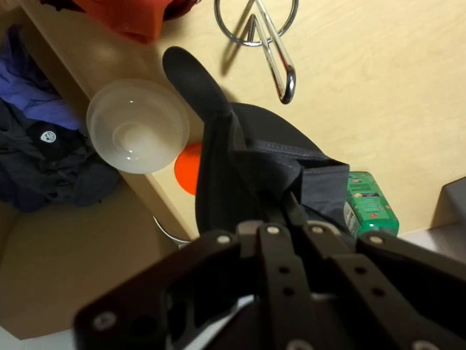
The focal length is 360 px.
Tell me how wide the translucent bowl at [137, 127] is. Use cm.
18.8
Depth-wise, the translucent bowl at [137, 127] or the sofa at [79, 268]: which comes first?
translucent bowl
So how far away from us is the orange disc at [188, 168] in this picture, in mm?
744
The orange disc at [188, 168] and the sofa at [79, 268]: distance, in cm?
50.8
